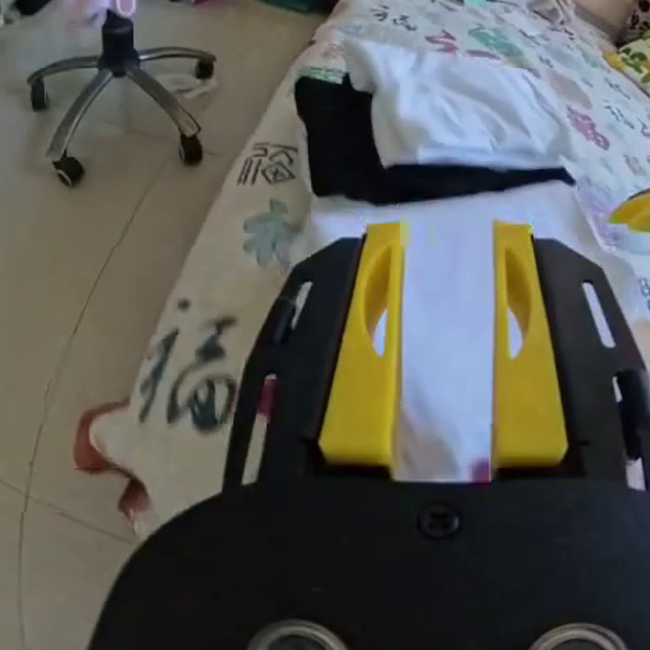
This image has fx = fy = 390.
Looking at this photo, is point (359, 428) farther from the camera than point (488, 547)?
yes
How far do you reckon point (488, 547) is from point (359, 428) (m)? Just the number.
0.032
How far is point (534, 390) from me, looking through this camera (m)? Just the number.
0.069
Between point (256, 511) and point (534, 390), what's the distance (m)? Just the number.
0.054
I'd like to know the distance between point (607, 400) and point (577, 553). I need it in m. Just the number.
0.033
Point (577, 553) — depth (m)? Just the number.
0.043
